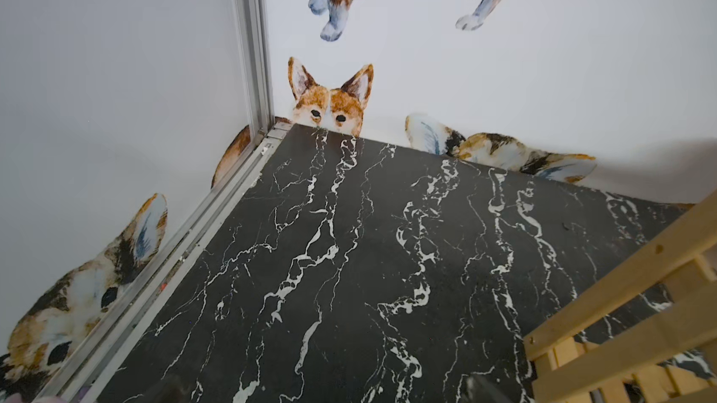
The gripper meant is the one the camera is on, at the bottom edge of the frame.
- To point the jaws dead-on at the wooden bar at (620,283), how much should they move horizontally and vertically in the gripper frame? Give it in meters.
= right: 0.195, down: 0.027
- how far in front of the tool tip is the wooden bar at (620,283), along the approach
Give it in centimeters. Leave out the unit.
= 8.9
